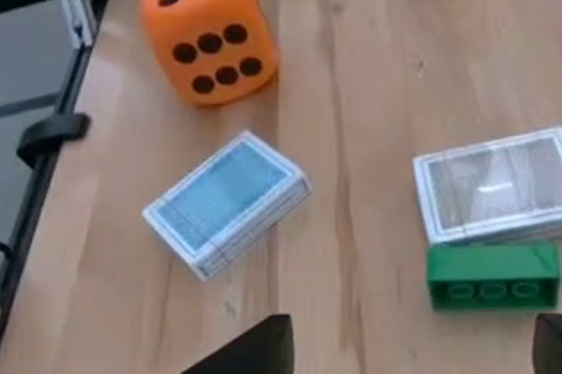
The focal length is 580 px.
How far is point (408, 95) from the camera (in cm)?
41.0
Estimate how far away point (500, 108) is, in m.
0.38
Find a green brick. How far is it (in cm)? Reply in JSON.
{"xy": [493, 271], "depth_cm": 28.1}
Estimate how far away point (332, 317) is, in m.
0.32
